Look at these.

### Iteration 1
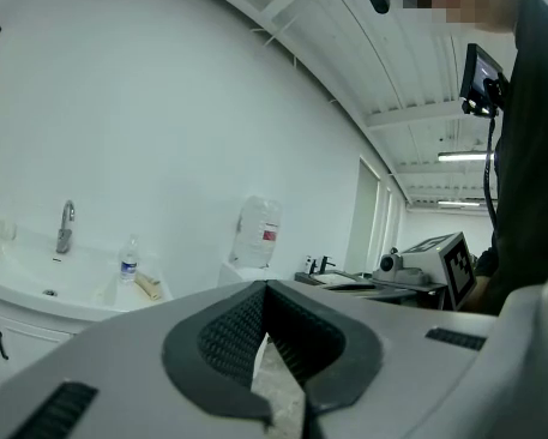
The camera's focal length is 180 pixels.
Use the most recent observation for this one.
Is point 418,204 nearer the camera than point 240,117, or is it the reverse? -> Point 240,117
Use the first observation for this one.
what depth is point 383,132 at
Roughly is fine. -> 248 cm

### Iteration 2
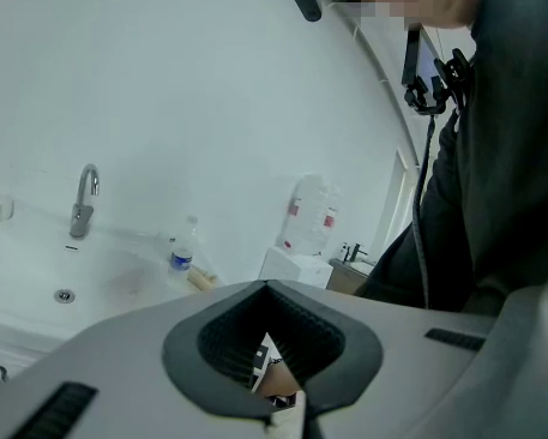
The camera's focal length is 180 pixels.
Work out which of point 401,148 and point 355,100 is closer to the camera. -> Point 355,100
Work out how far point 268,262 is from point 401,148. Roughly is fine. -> 275 cm
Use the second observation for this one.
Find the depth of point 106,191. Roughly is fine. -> 50 cm
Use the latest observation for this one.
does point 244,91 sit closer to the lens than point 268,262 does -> Yes
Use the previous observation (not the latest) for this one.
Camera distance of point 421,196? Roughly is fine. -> 379 cm
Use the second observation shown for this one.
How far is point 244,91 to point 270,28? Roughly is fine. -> 44 cm
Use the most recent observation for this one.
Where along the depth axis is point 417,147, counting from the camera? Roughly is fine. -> 255 cm
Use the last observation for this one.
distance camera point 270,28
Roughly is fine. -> 65 cm
